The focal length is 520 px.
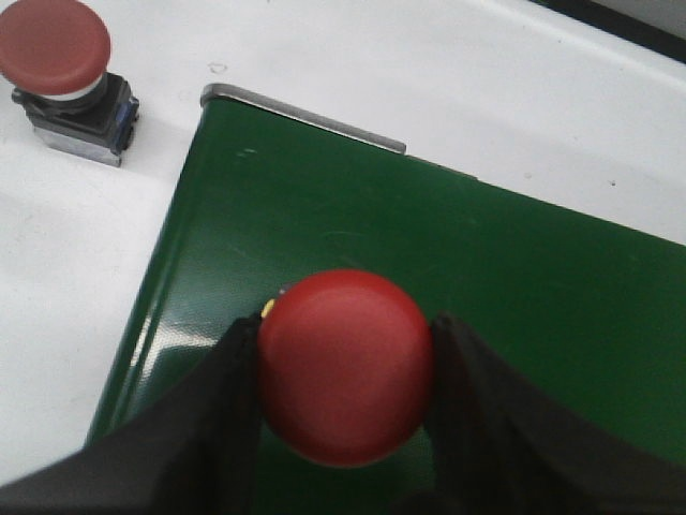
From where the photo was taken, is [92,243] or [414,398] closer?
[414,398]

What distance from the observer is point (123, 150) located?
10.02 inches

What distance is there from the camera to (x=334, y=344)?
113mm

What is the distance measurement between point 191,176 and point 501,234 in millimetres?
121

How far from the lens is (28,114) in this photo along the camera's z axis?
0.216 metres

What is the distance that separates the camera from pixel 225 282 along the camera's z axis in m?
0.181

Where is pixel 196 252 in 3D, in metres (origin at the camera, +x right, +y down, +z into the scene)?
(-0.051, 0.007, 0.181)

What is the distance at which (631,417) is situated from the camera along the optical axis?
0.202 m

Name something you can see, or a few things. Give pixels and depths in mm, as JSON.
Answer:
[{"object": "white counter", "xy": [64, 268], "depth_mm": 237}, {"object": "green belt", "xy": [482, 279], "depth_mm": 202}, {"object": "red button", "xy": [345, 365], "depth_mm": 112}]

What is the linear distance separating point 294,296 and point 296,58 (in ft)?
0.662

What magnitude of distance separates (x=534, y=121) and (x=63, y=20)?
24.6 cm

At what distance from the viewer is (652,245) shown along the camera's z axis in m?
0.224

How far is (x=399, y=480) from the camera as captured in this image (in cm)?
17.8

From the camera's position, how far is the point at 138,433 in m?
0.073

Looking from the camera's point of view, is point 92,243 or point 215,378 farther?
point 92,243

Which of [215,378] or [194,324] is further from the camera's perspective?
[194,324]

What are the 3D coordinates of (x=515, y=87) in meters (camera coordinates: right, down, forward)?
(0.102, -0.087, 0.315)

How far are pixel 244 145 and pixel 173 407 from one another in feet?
0.418
